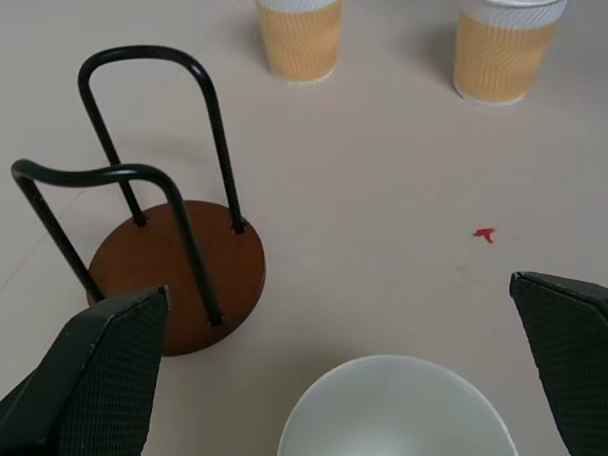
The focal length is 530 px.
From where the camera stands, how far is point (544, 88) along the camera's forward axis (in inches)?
14.79

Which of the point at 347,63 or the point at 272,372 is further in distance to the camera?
the point at 347,63

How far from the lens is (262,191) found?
32.1 cm

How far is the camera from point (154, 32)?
443 millimetres

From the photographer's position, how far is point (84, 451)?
0.064 metres

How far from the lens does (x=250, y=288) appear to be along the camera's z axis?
27.7 centimetres

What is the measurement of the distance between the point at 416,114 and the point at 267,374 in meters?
0.208

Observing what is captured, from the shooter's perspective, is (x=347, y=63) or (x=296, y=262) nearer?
(x=296, y=262)

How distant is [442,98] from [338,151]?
0.090 metres

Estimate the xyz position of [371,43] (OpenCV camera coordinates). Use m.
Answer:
(0.052, -0.145, 0.415)

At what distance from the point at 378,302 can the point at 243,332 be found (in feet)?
0.232

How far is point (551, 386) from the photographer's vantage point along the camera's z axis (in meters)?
0.093

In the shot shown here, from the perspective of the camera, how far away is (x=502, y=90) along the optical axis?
364mm

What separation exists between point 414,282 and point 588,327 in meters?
0.201

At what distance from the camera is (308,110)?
1.215 ft

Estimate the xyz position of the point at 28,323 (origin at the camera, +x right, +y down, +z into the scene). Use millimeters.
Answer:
(-148, 51, 273)

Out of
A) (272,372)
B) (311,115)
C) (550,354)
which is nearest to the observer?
(550,354)

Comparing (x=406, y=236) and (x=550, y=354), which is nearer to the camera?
(x=550, y=354)

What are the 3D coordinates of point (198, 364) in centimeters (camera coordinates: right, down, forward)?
(-5.2, 6.7, 25.6)

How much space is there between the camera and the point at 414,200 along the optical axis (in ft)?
1.030

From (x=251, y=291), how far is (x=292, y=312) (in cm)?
2.5

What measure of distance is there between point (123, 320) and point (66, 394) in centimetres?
1.8

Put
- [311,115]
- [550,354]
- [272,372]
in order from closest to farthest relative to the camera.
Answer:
[550,354] → [272,372] → [311,115]
